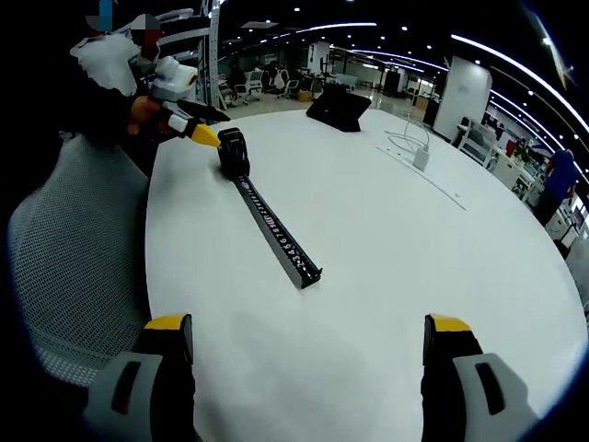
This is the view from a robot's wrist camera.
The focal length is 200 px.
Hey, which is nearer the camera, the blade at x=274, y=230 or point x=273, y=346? point x=273, y=346
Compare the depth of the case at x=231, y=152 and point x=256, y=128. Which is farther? point x=256, y=128
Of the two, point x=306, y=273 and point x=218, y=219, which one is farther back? point x=218, y=219
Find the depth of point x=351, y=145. 0.50 m
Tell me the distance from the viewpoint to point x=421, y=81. 3.74 m
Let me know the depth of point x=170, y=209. 0.29 m
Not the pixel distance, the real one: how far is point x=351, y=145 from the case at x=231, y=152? 0.34 m
